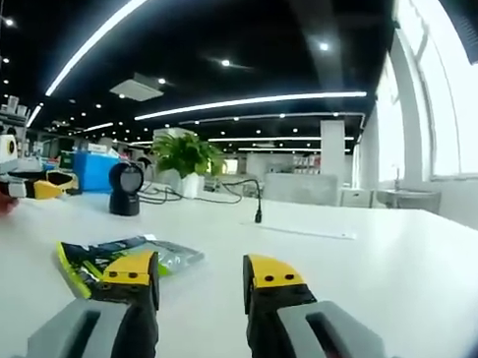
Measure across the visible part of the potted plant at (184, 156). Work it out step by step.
Actual size ≈ 26.5 cm
Edges: (163, 136), (202, 174)
Apparent size = sqrt((202 - 163)^2 + (174 - 136)^2) = 54 px
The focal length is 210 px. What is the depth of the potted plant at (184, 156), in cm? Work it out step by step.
Depth = focal length * actual size / apparent size = 210 * 26.5 / 54 = 103.1 cm
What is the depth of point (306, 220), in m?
0.555
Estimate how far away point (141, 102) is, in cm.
501.3
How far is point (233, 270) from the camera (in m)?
0.243
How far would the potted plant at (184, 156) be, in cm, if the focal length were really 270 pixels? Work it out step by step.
Depth = focal length * actual size / apparent size = 270 * 26.5 / 54 = 132.5 cm
